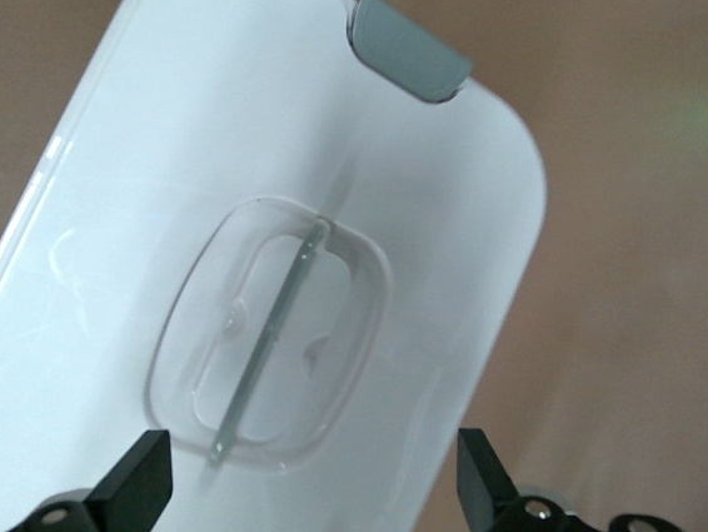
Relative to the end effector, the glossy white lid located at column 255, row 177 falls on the left.
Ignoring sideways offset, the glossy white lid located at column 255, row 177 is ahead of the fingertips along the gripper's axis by 7.8 cm.
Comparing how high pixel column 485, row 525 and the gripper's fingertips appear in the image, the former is lower.
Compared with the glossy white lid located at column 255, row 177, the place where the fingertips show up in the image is lower.
